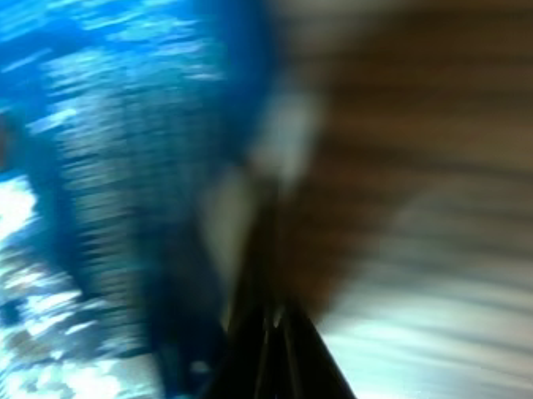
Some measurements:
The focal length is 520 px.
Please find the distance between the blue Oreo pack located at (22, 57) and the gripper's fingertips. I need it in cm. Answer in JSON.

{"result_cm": 6.4}

